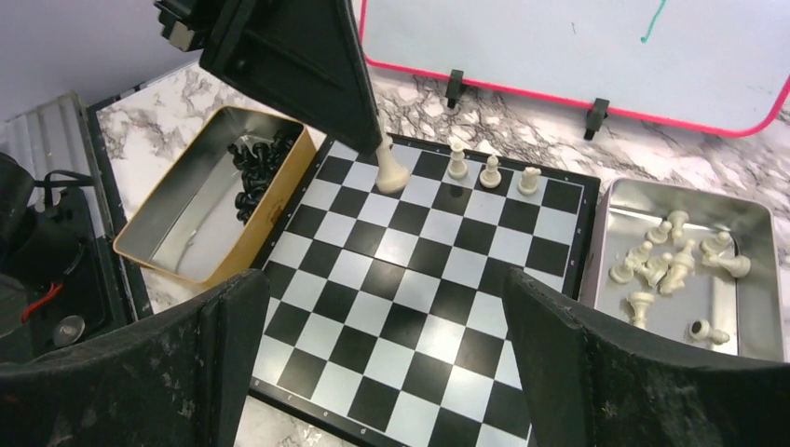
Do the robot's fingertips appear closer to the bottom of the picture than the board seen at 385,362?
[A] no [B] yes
A
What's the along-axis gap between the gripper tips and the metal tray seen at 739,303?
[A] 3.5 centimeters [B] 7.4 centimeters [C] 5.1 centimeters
B
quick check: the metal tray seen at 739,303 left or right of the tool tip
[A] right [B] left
A
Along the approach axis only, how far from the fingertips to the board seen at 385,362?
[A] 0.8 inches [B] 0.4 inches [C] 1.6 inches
C
